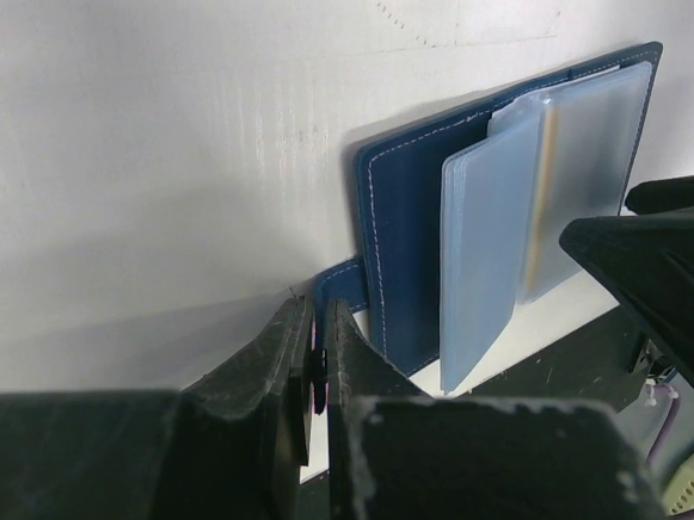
Is it the spot at pixel (x=674, y=127) or the spot at pixel (x=403, y=346) that's closer to the camera?
Answer: Should be the spot at pixel (x=403, y=346).
What depth does the camera see the spot at pixel (x=130, y=204) at?
Answer: I'd estimate 11.2 cm.
Estimate depth: the spot at pixel (x=198, y=395).
Answer: Approximately 7.2 cm.
Say the depth of the spot at pixel (x=306, y=124).
Answer: About 12.9 cm from the camera.
how far away is the spot at pixel (x=484, y=116) from the camera in this shot
Answer: Around 15.8 cm.
Need depth of the spot at pixel (x=485, y=116) from the camera.
Answer: 15.8 cm, roughly.
how far between the spot at pixel (x=306, y=124) and the spot at pixel (x=198, y=395)
Answer: Just about 8.2 cm.
